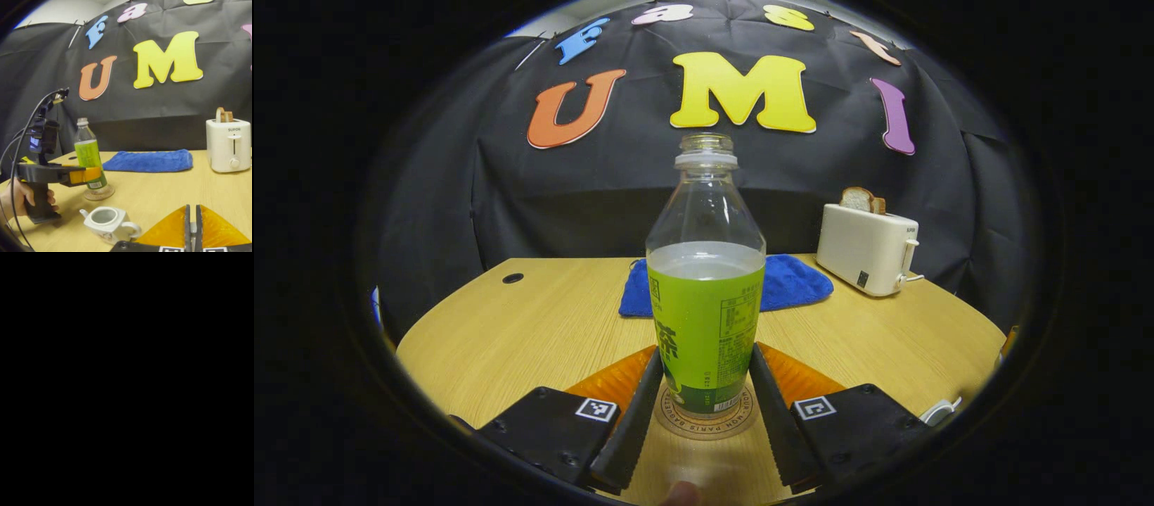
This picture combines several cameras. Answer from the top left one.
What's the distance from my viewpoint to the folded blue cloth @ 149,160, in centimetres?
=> 54.9 cm or so.
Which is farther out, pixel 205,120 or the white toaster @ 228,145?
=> Pixel 205,120, it's more distant.
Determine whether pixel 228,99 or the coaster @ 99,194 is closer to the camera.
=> The coaster @ 99,194 is the nearer one.
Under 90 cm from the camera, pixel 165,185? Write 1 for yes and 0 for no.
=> 1
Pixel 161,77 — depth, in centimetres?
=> Roughly 69.4 cm from the viewpoint.
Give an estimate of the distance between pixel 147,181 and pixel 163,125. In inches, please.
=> Close to 13.9 in.
